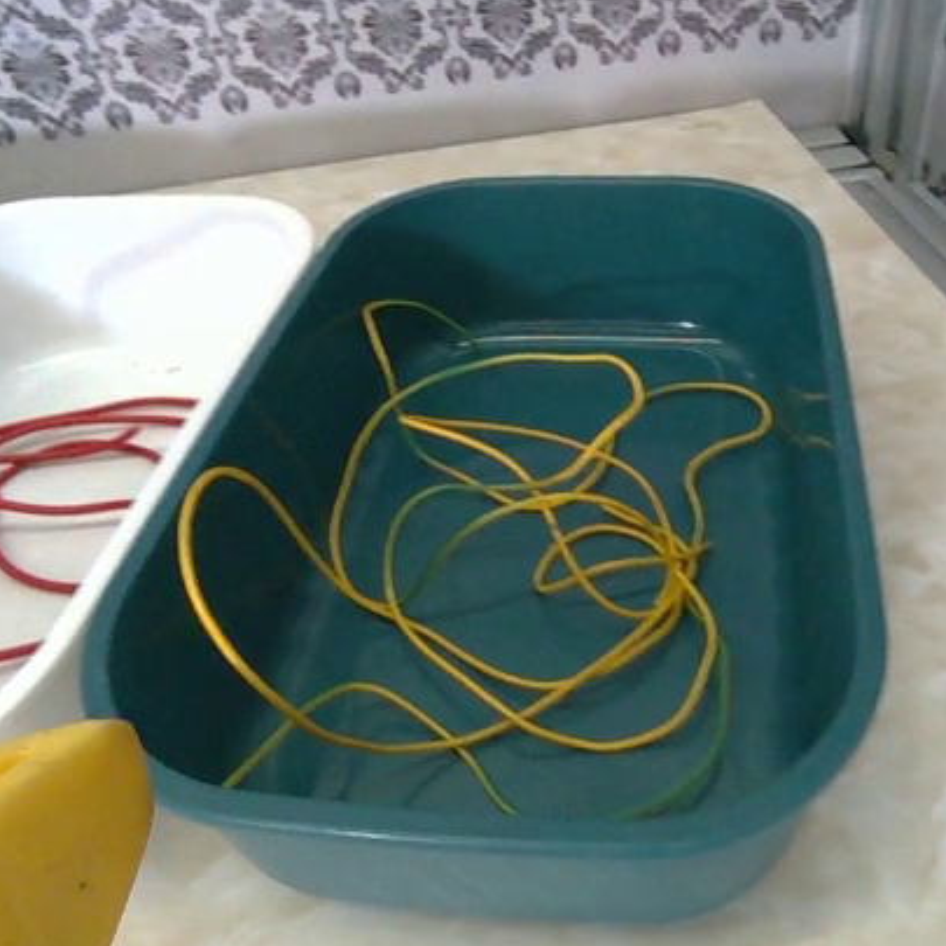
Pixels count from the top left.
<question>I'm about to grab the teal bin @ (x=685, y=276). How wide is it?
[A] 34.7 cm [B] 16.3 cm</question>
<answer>B</answer>
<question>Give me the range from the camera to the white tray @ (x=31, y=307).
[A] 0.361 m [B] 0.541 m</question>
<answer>A</answer>
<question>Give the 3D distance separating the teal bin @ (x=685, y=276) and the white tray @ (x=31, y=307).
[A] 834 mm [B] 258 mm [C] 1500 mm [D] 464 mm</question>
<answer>B</answer>
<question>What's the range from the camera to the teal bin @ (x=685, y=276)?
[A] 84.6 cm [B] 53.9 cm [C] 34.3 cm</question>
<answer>C</answer>
